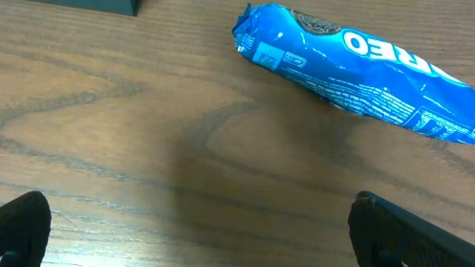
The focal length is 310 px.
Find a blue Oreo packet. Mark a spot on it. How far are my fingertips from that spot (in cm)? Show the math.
Where the fingertips would meet: at (197, 217), depth ≈ 9.5 cm
Blue Oreo packet: at (367, 76), depth ≈ 19.1 cm
Ahead = object depth − fingertip depth = 19.1 − 9.5 = 9.6 cm
Right of the fingertips ≈ 10.5 cm
Down from the fingertips ≈ -5.1 cm
Distance = √(ahead² + right² + down²) = √(9.6² + 10.5² + (-5.1)²) = 15.1 cm
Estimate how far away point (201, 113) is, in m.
0.217
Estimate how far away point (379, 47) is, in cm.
19.6
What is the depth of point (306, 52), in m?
0.196
